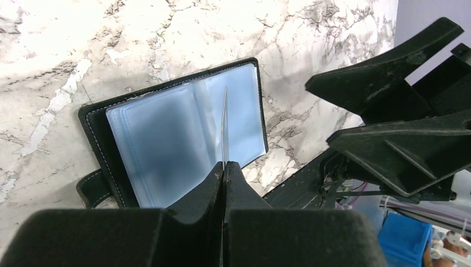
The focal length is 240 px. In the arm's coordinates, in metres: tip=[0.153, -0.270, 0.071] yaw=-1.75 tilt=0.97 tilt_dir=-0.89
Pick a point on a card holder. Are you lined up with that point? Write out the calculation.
Card holder: at (153, 130)
Spot straight below the gripper: (180, 150)
Offset right in the image ≈ -0.022 m
Offset up in the image ≈ 0.019 m
Image right, in the arm's axes = (cos(yaw), sin(yaw)) = (cos(-1.75), sin(-1.75)) = (-0.178, -0.984)
Image up, in the arm's axes = (-sin(yaw), cos(yaw)) = (0.984, -0.178)
Move = offset right · image right + offset up · image up = -0.022 · (-0.178, -0.984) + 0.019 · (0.984, -0.178) = (0.023, 0.018) m
Goal = tip + move = (0.153, -0.270) + (0.023, 0.018) = (0.176, -0.252) m
Distance to move = √(0.023² + 0.018²) = 0.029 m
Lined up (within 0.02 m)? 0.029 ≥ 0.02, so no
